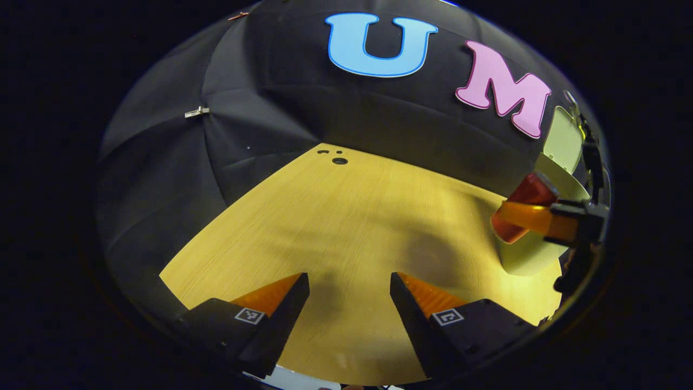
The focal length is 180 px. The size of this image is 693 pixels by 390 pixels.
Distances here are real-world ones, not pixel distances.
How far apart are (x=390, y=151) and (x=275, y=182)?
1.373 feet

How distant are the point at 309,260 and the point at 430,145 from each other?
1.758 feet

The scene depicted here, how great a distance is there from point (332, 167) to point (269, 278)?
0.42 meters

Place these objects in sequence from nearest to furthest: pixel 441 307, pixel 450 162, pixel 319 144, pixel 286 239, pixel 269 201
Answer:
1. pixel 441 307
2. pixel 286 239
3. pixel 269 201
4. pixel 450 162
5. pixel 319 144

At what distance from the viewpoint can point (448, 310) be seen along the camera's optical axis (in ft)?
0.22

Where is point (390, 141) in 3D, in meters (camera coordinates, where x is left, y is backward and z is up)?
(-0.151, -0.568, 0.240)

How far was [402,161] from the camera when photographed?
0.62 metres

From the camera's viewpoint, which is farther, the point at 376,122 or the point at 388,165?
the point at 388,165

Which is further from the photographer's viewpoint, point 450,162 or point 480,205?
point 450,162

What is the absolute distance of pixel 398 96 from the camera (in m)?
0.42

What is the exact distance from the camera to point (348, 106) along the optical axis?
50.4cm

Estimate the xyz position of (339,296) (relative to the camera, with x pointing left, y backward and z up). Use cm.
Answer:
(1.2, -22.4, -16.3)

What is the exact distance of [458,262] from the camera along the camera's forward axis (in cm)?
28.9

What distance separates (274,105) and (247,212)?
1.622 ft

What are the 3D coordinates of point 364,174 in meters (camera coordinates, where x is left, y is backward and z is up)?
(-0.054, -0.536, 0.093)

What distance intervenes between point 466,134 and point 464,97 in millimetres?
143

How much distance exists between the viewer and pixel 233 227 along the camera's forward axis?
11.81 inches

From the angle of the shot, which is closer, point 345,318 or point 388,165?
point 345,318

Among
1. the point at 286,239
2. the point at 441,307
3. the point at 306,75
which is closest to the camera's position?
the point at 441,307

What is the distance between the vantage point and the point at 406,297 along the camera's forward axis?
0.335 ft

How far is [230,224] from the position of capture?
0.998 feet

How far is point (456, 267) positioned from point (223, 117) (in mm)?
885

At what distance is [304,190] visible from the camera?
43.6 cm
